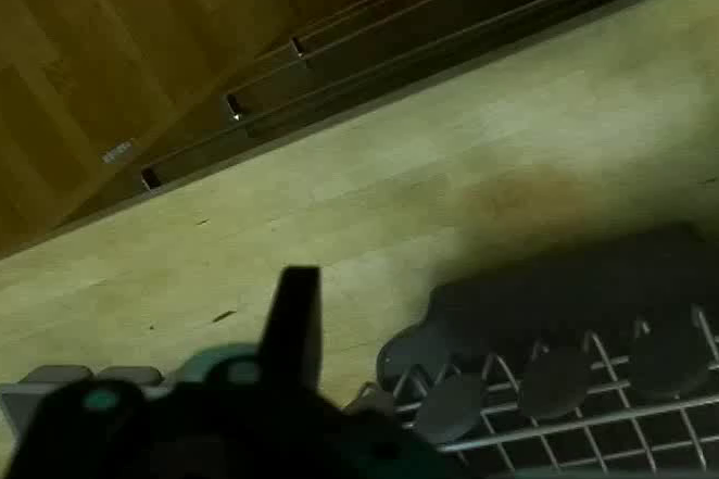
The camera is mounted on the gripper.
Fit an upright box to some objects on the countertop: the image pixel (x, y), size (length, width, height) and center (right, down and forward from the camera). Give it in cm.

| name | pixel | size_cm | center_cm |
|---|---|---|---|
| black plastic object | [671, 355] | [3.8, 2.7, 13.9] | [16.9, 4.0, 43.5] |
| black plastic object | [555, 382] | [3.7, 0.7, 14.0] | [11.5, 5.1, 45.8] |

